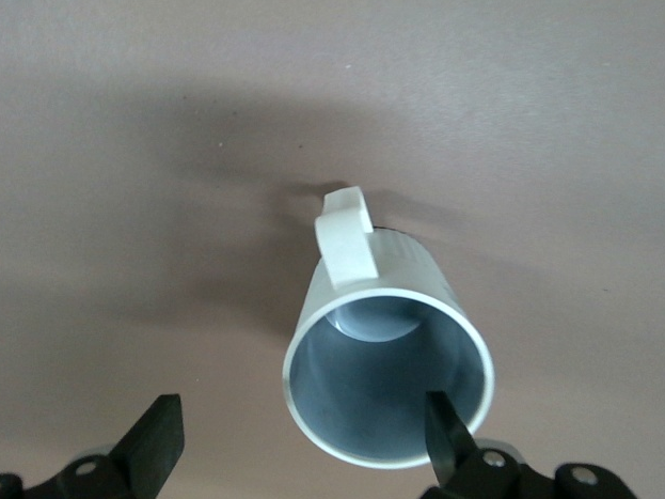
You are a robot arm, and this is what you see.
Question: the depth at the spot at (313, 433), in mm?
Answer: 172 mm.

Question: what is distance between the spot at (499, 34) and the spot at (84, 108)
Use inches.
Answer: 8.7 in.

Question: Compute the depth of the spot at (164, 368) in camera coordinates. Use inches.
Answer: 10.9 in.

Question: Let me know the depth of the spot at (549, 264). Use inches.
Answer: 9.2 in.

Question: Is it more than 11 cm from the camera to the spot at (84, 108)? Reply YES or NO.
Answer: YES.

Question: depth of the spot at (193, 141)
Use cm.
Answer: 22.7 cm.

